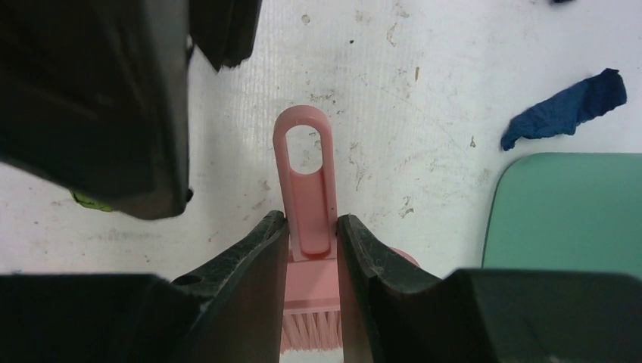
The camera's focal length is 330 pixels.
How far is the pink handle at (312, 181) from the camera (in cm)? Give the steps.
Actual span ≈ 2.1 cm
Endpoints: (281, 185), (334, 179)
Span in pixels = √((334 - 281)² + (185 - 179)²) = 53 px
Distance = focal length × actual span / span in pixels = 330 × 2.1 / 53 = 13.1 cm
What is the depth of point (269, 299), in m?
0.100
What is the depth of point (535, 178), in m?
0.297
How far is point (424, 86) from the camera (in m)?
0.299
